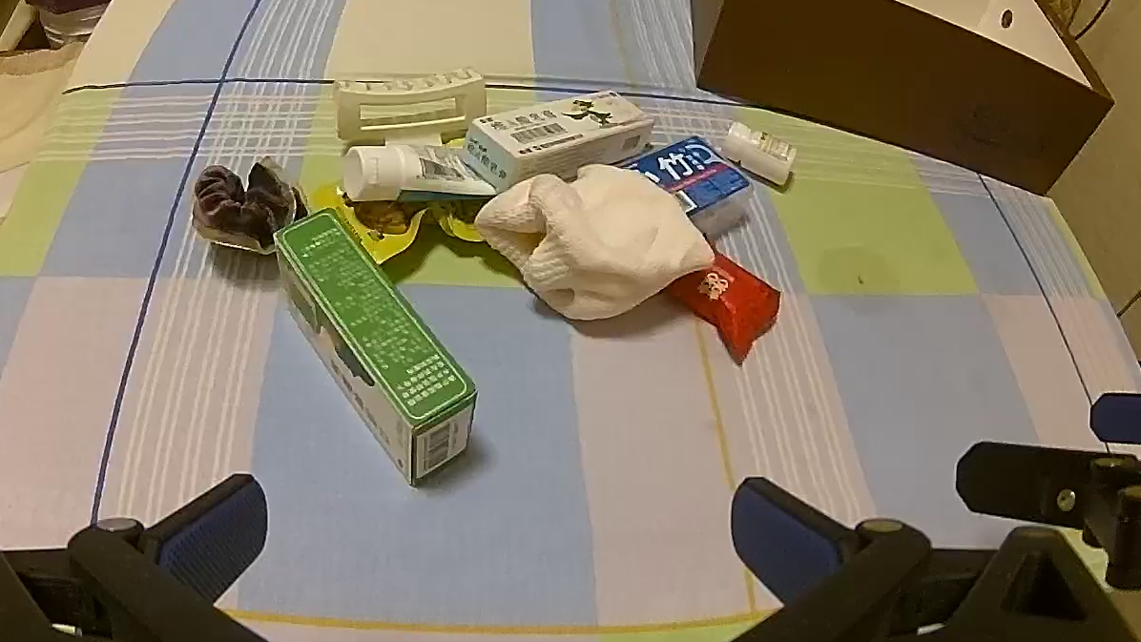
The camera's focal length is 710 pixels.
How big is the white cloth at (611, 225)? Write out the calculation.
Actual size ≈ 8.7 cm
Endpoints: (521, 275), (669, 194)
Size in pixels = √((669 − 521)² + (275 − 194)²) = 169 px
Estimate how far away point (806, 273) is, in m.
0.400
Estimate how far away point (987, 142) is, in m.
0.460
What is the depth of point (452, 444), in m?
0.292
